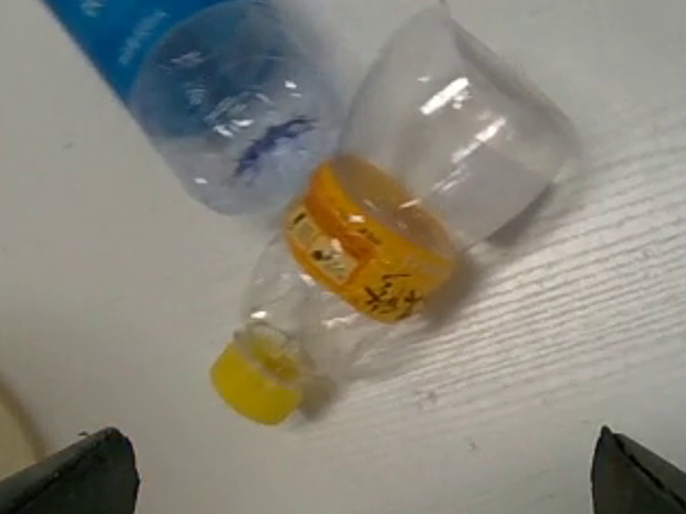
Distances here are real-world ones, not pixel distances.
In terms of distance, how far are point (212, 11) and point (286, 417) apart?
0.139 metres

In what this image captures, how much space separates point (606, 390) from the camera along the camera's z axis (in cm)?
28.3

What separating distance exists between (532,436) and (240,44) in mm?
165

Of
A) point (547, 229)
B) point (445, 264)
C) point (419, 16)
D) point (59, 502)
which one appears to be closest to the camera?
point (59, 502)

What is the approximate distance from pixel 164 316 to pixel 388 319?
0.373ft

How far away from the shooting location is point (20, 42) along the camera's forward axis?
1.280ft

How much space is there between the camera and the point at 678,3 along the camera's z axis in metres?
0.290

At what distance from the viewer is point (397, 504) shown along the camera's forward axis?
0.305 m

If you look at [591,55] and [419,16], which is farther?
[419,16]

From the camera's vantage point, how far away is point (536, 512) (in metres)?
0.286

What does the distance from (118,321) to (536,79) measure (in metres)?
0.191

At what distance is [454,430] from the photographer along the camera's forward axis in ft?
0.986

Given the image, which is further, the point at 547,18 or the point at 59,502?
the point at 547,18

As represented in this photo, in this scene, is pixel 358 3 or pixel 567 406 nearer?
pixel 567 406

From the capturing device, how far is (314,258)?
268 mm

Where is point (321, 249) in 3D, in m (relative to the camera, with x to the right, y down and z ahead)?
(-0.006, -0.002, 0.267)

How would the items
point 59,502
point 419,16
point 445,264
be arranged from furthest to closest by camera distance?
point 419,16 > point 445,264 > point 59,502

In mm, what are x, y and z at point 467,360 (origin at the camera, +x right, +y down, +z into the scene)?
(45, 37, 302)

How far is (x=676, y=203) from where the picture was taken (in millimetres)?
282

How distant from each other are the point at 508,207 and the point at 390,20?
9.1 centimetres

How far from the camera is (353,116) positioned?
0.281 meters

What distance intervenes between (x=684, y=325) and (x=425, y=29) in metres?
0.127

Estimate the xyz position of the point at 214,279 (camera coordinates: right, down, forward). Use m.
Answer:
(-0.050, 0.010, 0.343)
